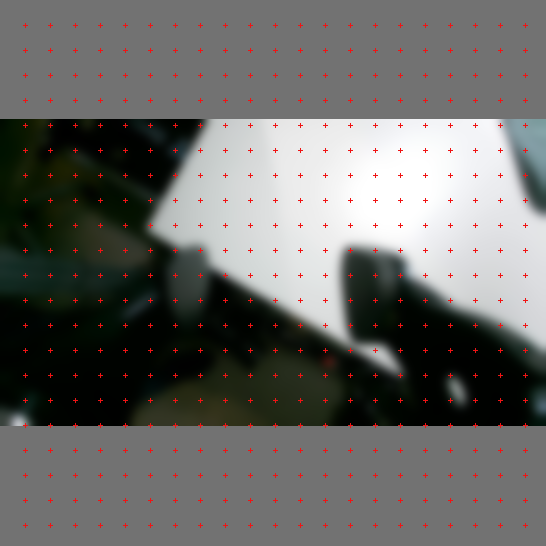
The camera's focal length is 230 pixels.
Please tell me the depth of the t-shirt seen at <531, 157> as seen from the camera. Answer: Its depth is about 20.3 cm.
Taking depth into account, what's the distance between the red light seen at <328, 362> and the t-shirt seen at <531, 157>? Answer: Best guess: 76.9 cm.
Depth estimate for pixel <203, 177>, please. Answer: The depth is 23.9 cm.
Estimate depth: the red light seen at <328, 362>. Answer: The camera is 84.2 cm from the red light seen at <328, 362>.
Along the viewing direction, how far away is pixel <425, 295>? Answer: Somewhere near 7.3 cm.
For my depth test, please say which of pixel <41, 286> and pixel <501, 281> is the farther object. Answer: Pixel <41, 286>.
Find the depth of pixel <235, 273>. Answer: Estimated at 22.6 cm.
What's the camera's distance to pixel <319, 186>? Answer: Estimated at 22.5 cm.
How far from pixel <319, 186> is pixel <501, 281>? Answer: Around 17.9 cm.
